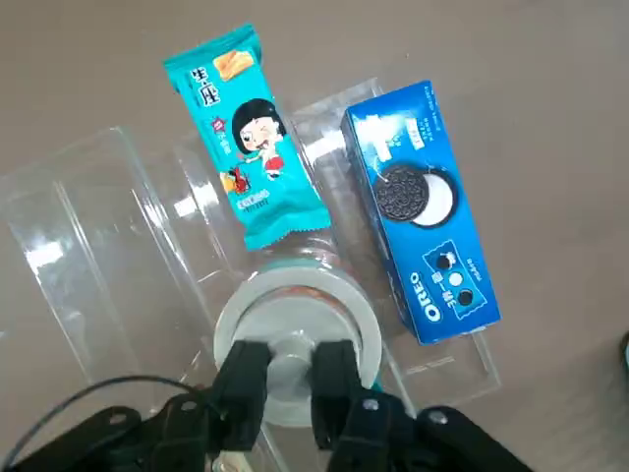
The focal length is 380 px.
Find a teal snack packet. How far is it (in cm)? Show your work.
Location: (219, 81)
Edges: (207, 44), (289, 231)
Apparent size = √((289 − 207)² + (231 − 44)²) = 204 px
True size ≈ 11.7 cm
Distance from the camera = focal length × true size / apparent size = 380 × 11.7 / 204 = 21.8 cm
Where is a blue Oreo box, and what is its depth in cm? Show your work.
Location: (396, 137)
Edges: (382, 95), (456, 335)
Apparent size = √((456 − 382)² + (335 − 95)²) = 251 px
True size ≈ 17.5 cm
Distance from the camera = focal length × true size / apparent size = 380 × 17.5 / 251 = 26.5 cm
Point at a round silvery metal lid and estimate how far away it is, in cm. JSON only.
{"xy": [300, 304], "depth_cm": 15.6}
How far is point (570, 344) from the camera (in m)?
0.359
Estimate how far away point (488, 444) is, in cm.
8.7
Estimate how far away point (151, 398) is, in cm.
35.6
